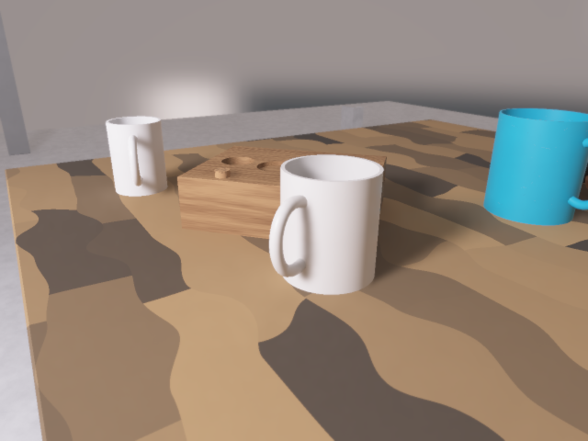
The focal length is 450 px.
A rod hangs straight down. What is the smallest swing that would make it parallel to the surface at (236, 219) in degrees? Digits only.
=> 0
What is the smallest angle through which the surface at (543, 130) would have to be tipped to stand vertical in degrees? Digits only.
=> 0
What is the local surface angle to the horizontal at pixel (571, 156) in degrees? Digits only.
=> 90
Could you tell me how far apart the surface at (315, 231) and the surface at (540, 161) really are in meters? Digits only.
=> 0.292
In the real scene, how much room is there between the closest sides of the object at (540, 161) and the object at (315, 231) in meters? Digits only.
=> 0.209
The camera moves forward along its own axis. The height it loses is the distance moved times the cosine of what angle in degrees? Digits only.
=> 68
